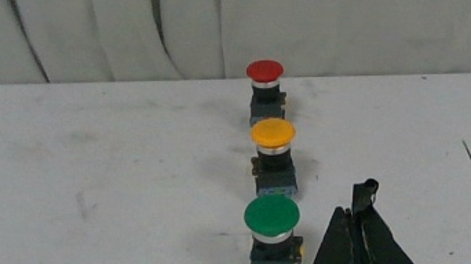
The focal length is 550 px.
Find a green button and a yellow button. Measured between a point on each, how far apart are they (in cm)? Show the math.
Green button: pixel (271, 215), depth ≈ 36.9 cm
Yellow button: pixel (274, 132), depth ≈ 45.5 cm
Gap in the image plane ≈ 5.0 cm
Depth gap = 45.5 - 36.9 = 8.6 cm
Distance = √(gap in the image plane² + depth gap²) = √(5.0² + 8.6²) = 9.9 cm
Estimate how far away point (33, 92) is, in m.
0.676
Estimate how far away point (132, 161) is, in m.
0.551
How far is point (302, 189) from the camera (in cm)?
50.8
